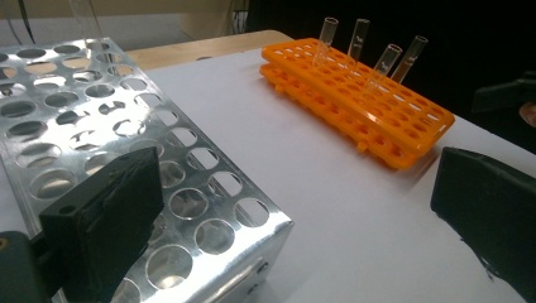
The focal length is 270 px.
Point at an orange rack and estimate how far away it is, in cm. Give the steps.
Position in the image: (395, 123)
Edge pixels: (261, 52), (430, 145)
Span in pixels = √((430 − 261)² + (145 − 52)²) = 193 px
Physical span ≈ 23.6 cm
Depth = focal length × physical span ÷ span in pixels = 270 × 23.6 ÷ 193 = 33.0 cm
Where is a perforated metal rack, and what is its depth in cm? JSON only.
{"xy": [86, 110], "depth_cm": 17.5}
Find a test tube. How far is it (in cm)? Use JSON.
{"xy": [419, 41], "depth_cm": 32.1}
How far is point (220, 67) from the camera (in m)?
0.410
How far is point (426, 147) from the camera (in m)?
0.279
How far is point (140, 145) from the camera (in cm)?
16.3
